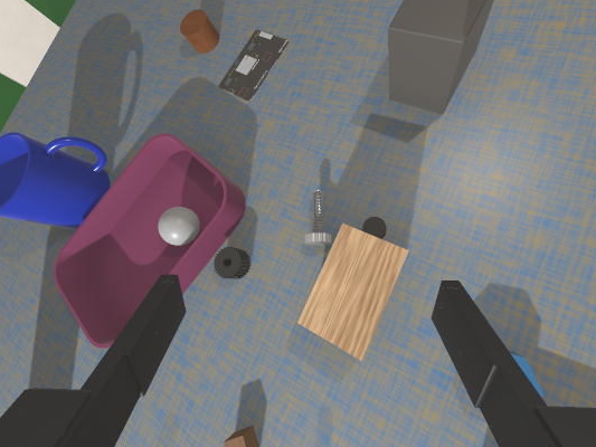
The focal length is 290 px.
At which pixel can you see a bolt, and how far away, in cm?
(318, 222), 26.3 cm

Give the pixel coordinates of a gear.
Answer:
(237, 265)

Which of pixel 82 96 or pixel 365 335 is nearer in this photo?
pixel 365 335

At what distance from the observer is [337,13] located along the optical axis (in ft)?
1.057

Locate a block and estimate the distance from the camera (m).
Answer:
[352, 289], 0.211 m

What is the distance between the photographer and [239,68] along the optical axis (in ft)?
1.142

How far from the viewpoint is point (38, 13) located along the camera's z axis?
1.276m

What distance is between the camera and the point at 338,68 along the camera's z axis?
30.8cm

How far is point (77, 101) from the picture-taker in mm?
433

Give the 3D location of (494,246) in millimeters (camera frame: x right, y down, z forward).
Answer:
(156, 18, 232)

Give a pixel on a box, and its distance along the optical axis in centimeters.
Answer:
[441,26], 19.1 centimeters

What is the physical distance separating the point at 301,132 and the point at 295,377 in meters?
0.235

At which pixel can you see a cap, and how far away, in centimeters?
(375, 227), 25.2 centimeters

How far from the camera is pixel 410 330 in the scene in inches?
9.41

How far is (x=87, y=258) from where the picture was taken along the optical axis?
0.353 meters

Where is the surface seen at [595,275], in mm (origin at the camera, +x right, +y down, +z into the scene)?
(212, 37, 210)

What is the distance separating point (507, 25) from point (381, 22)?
4.53 inches

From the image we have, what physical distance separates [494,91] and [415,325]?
8.49 inches

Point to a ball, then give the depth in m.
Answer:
(179, 226), 0.282 m

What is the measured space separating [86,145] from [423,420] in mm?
416

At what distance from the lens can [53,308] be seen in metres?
0.361
